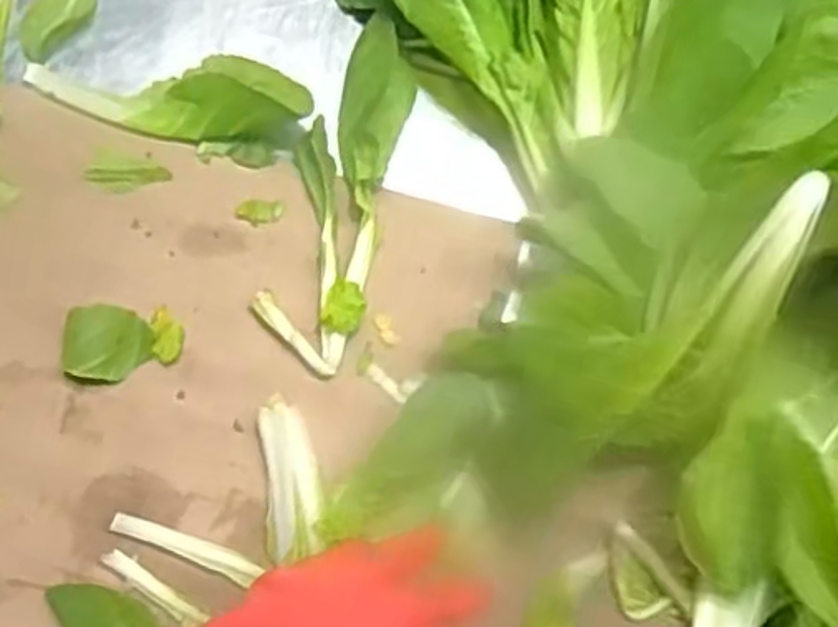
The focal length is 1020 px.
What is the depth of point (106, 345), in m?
0.459
